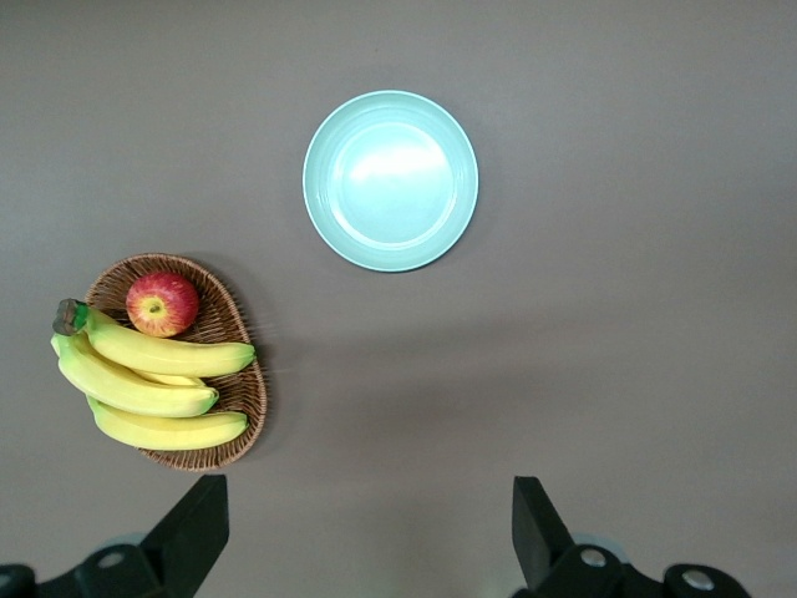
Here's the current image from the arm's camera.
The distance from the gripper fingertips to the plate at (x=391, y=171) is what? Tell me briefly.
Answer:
17.5 inches in a straight line.
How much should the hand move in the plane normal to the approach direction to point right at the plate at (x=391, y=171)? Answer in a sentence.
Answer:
It's 0.1 inches left and 7.1 inches up.
